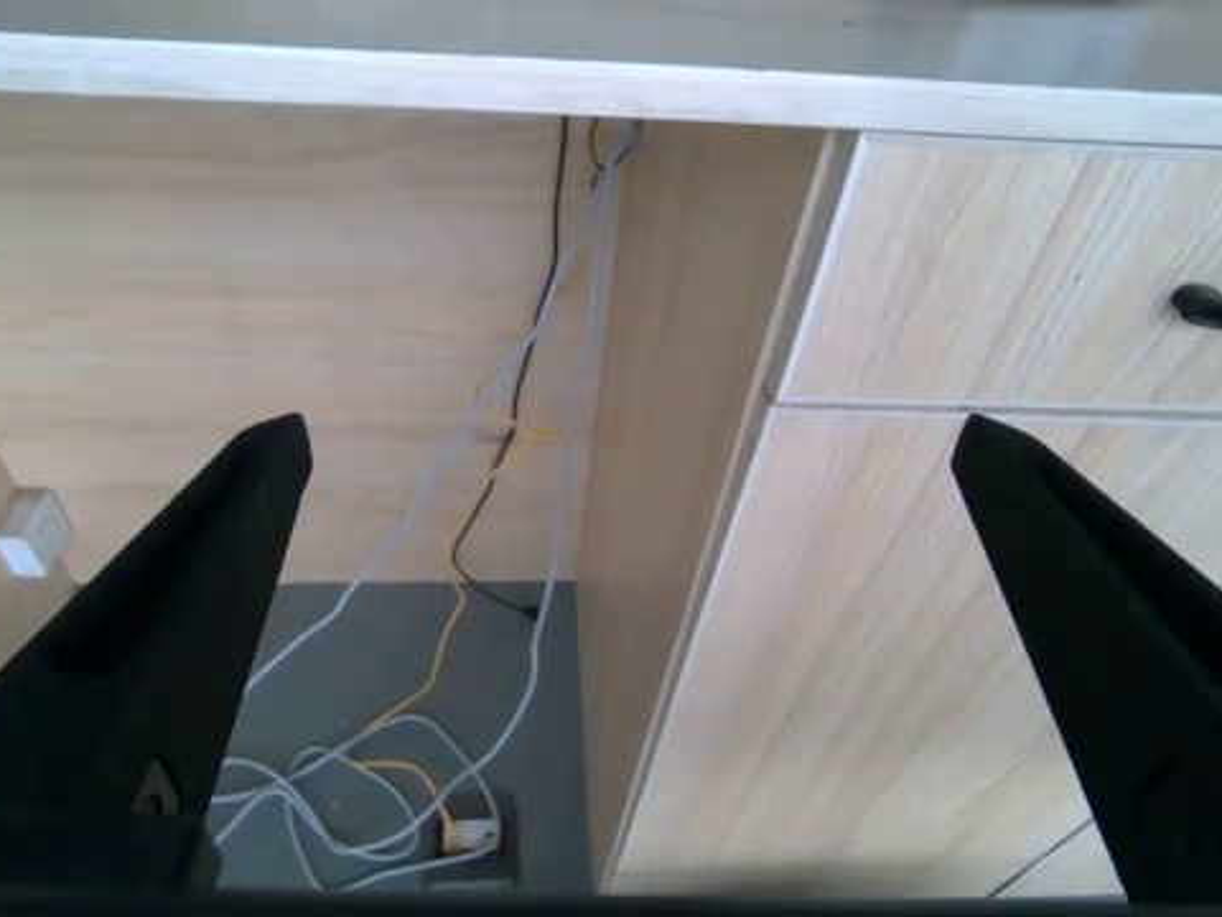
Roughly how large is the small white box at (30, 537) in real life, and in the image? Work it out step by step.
True size ≈ 10.8 cm
Endpoints: (12, 571), (54, 496)
Size in the image = sqrt((54 - 12)^2 + (571 - 496)^2) = 86 px
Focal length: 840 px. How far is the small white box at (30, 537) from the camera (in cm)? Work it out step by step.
Distance = focal length * true size / size in the image = 840 * 10.8 / 86 = 105.5 cm
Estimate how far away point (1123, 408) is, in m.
0.429
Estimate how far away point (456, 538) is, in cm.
123.3
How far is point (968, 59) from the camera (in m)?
0.305
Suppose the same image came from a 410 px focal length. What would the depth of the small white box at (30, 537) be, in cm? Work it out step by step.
Distance = focal length * true size / size in the image = 410 * 10.8 / 86 = 51.5 cm
